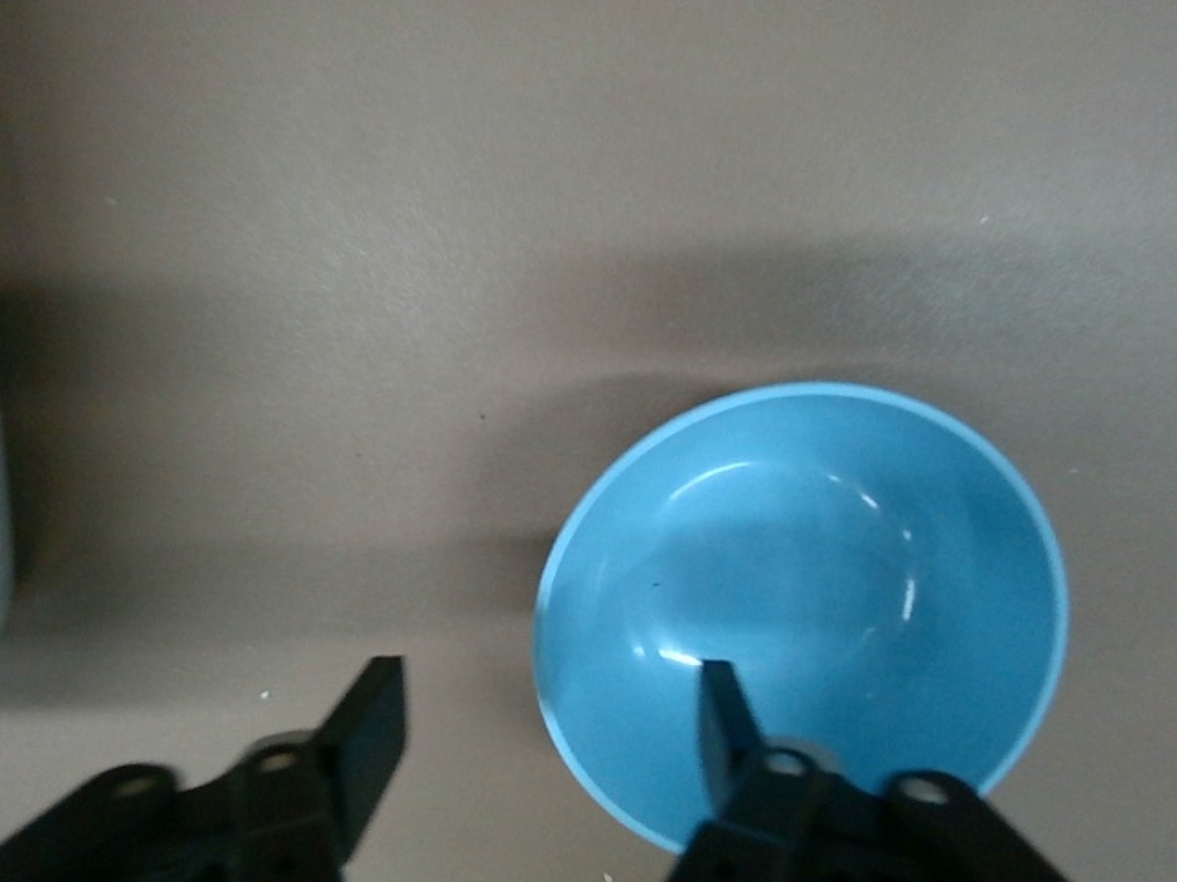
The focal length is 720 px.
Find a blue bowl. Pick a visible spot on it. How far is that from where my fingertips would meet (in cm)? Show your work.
Where the fingertips would meet: pixel (549, 718), depth: about 16.4 cm
Blue bowl: pixel (828, 537), depth: about 21.5 cm
Forward = object depth - fingertip depth = 21.5 - 16.4 = 5.1 cm
Right of the fingertips: about 8.1 cm
Down from the fingertips: about -3.5 cm
Straight-line distance = sqrt(forward^2 + right^2 + down^2) = sqrt(5.1^2 + 8.1^2 + (-3.5)^2) = 10.2 cm
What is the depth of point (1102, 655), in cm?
23.2
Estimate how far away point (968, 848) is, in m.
0.09
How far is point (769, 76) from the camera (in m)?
0.20
